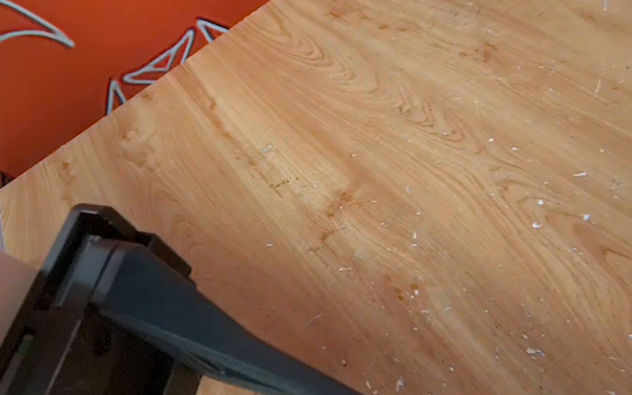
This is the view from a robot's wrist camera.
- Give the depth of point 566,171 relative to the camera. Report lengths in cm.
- 34.9 centimeters
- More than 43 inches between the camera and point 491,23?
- No
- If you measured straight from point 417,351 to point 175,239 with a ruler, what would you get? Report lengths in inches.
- 8.8 inches
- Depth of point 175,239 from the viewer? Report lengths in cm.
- 42.1 centimeters
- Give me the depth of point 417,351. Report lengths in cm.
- 30.1 centimeters
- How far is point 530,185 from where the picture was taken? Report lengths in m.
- 0.350 meters
